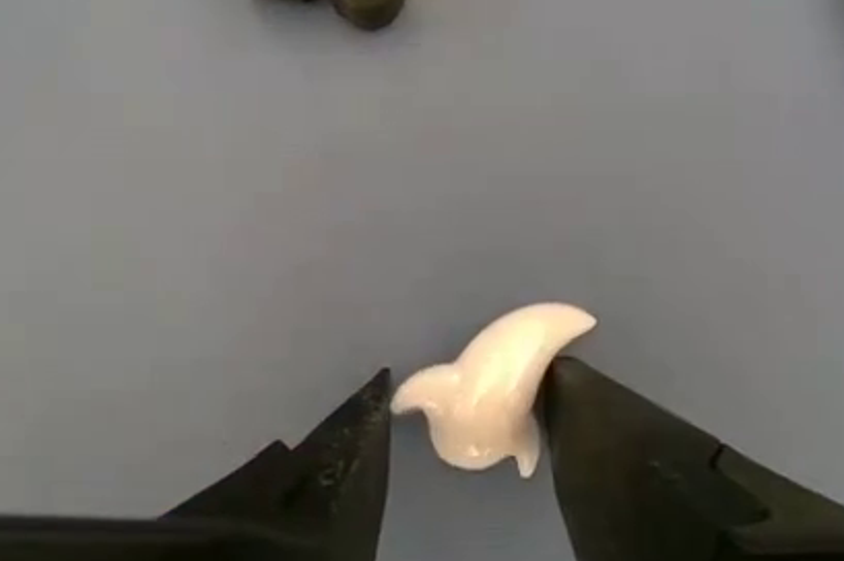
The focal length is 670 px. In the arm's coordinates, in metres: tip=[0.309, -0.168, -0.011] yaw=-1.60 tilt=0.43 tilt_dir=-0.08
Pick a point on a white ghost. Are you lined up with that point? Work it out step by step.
White ghost: pixel (473, 392)
Spot straight below the gripper: (455, 389)
Gap right in the image ~ 0.001 m
Gap up in the image ~ 0.000 m
Image right, in the arm's axes = (cos(yaw), sin(yaw)) = (cos(-1.60), sin(-1.60)) = (-0.029, -1.000)
Image up, in the arm's axes = (-sin(yaw), cos(yaw)) = (1.000, -0.029)
Move = gap right * image right + gap up * image up = 0.001 * (-0.029, -1.000) + 0.000 * (1.000, -0.029) = (0.000, -0.001) m
Goal = tip + move = (0.309, -0.168) + (0.000, -0.001) = (0.309, -0.169) m
Length of the move = sqrt(0.000**2 + (-0.001)**2) = 0.001 m
Lined up (within 0.02 m)? 0.001 < 0.02, so yes
